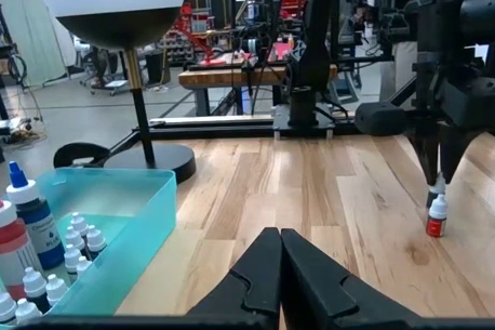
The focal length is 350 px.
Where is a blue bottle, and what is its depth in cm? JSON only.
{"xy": [35, 213], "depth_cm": 36.0}
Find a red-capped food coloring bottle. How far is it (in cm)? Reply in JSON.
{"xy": [3, 235], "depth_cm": 31.5}
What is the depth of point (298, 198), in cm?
49.6
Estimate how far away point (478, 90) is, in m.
0.324
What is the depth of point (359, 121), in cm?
40.4
